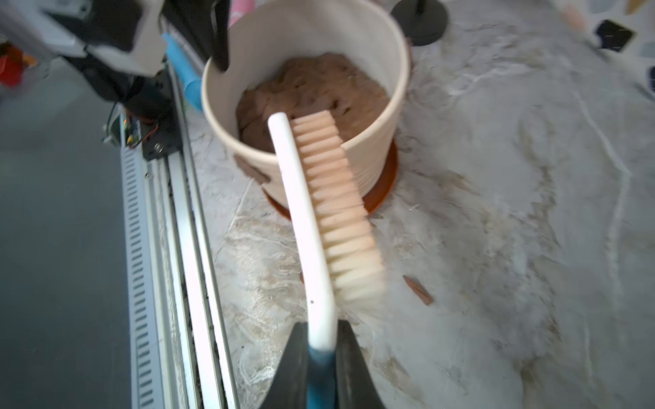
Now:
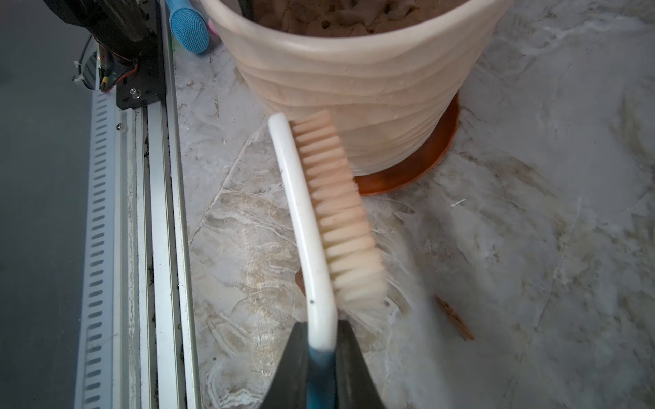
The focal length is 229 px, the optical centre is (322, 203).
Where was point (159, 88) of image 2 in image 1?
[176, 141]
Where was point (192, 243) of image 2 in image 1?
[216, 261]
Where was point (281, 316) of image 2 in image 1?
[291, 307]
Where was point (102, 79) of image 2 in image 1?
[128, 138]
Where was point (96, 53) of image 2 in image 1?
[120, 117]
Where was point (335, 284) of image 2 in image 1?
moved
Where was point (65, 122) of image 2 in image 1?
[99, 175]
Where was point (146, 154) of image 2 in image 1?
[171, 195]
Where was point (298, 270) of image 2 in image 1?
[300, 271]
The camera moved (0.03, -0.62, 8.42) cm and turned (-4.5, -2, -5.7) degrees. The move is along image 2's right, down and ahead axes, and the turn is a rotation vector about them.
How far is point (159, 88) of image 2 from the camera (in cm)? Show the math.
Same point in image 1: (176, 141)
Lens distortion: small, but non-square pixels can throw off triangulation
Depth by eye: about 32.8 cm
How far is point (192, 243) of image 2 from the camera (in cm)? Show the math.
Same point in image 1: (216, 261)
Lens distortion: small
Without the rotation = (216, 261) rotated by (4.5, 2, 5.7) degrees = (223, 231)
Shift in x = 223 - 192 = 31 px
Pixels from centre = 223 - 322 = -99 px
Depth = (focal length * move right - pixels from centre * move ahead) / shift = (229 * 0.03 - (-99) * 8.42) / 31 = (6.87 - (-833.58)) / 31 = 840.45 / 31 = 27.1 cm
